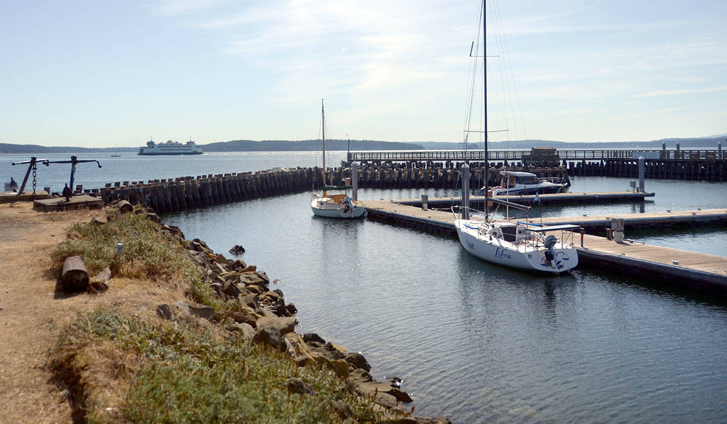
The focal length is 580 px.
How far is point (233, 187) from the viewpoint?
5550 cm

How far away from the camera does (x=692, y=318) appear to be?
17.0 meters

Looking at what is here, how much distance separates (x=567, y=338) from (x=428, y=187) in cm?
5357

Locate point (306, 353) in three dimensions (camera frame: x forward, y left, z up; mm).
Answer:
(11695, 1146, -2879)

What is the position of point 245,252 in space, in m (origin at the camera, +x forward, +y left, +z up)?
(28.22, 5.77, -1.97)

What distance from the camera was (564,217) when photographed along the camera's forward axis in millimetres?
32000

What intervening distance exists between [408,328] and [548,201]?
3463cm

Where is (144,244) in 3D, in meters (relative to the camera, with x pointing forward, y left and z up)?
(13.99, 5.31, -0.80)

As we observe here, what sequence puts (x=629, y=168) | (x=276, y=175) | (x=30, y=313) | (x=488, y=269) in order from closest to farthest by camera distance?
(x=30, y=313), (x=488, y=269), (x=276, y=175), (x=629, y=168)

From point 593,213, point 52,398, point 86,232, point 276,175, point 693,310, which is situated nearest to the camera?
point 52,398

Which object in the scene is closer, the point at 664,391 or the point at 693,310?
the point at 664,391

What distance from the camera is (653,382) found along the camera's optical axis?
41.3 feet

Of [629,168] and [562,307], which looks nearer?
[562,307]

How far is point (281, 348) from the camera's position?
35.3 feet

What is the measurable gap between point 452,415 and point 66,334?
6.92 m

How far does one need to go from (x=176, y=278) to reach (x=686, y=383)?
11.4 m

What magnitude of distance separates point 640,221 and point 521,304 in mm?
16635

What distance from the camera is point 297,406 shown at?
7445 millimetres

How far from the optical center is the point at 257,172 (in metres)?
62.7

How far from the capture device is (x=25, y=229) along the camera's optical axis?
16844mm

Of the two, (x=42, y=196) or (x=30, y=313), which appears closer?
(x=30, y=313)

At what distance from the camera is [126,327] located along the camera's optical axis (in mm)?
8586

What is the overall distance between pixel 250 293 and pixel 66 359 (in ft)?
30.6
